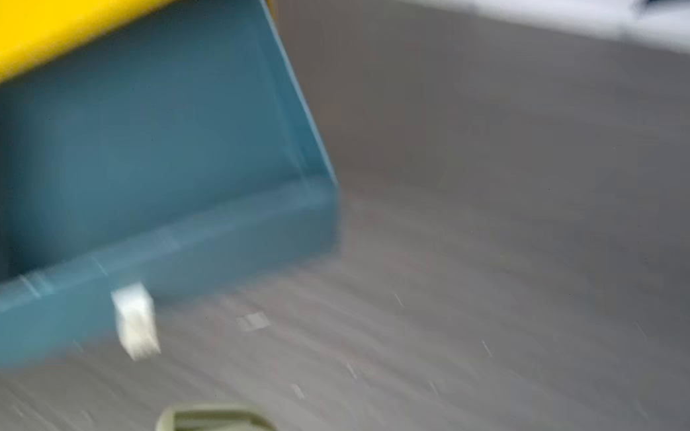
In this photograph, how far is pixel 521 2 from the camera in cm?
46.3

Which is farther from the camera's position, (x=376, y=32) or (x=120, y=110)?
(x=376, y=32)

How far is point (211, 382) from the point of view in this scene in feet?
1.082

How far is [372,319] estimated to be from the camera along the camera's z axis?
1.142 ft

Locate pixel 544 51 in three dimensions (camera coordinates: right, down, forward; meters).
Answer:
(0.159, -0.127, 0.438)

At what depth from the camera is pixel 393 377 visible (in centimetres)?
33.2

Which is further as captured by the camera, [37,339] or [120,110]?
[120,110]

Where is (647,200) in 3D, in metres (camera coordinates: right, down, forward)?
(0.207, -0.008, 0.381)

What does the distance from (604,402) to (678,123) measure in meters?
0.205

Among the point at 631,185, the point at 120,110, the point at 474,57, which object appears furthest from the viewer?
the point at 474,57

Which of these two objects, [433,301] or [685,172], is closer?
[433,301]

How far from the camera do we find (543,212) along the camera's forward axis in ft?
1.245

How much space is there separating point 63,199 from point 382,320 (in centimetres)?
23.7

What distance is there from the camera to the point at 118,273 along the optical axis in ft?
0.497

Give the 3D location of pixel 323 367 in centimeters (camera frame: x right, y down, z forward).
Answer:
(-1.8, 10.7, 33.4)

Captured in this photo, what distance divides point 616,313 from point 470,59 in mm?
222

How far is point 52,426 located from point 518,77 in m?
0.479

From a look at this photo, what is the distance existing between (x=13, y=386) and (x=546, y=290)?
436mm

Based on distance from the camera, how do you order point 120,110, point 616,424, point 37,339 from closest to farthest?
point 37,339 < point 120,110 < point 616,424

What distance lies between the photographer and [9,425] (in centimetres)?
31.5

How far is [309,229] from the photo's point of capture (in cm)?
18.2

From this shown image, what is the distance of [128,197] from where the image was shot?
0.211 metres

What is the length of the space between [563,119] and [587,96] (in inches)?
1.07
